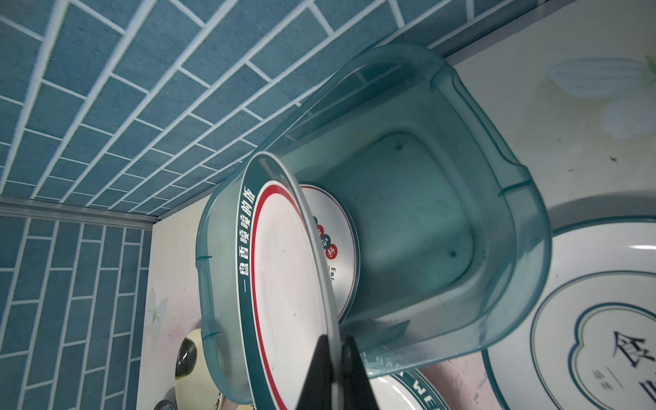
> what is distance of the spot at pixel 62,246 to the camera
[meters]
0.540 m
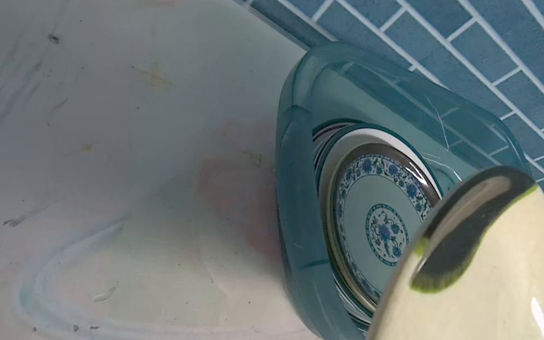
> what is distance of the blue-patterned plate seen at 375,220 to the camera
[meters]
0.312 m
